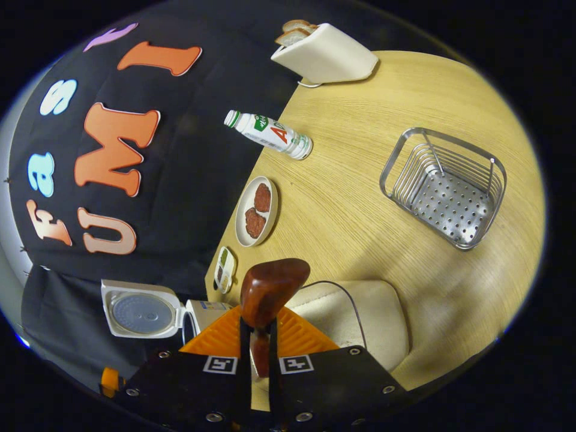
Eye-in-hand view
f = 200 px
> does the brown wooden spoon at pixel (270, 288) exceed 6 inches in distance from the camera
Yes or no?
No
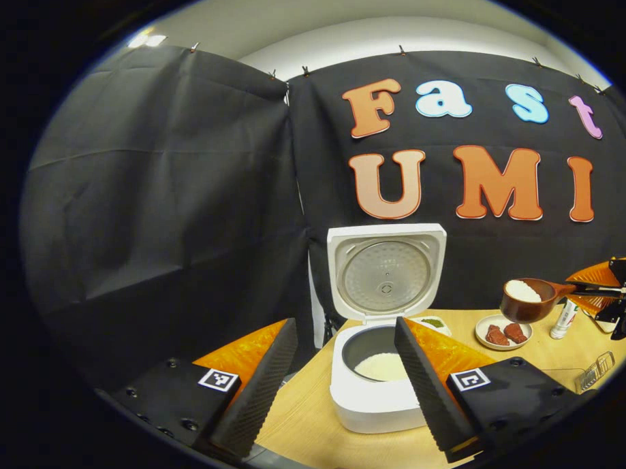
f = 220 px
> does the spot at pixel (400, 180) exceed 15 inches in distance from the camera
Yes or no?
Yes
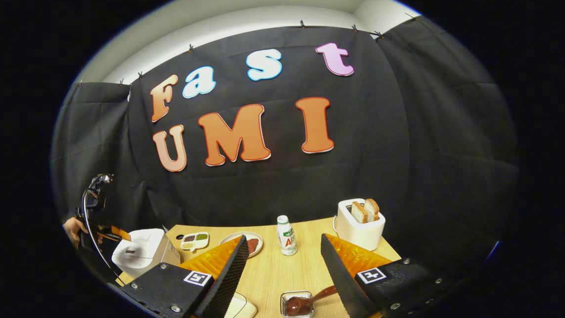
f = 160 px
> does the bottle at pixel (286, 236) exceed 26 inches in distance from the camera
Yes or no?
No
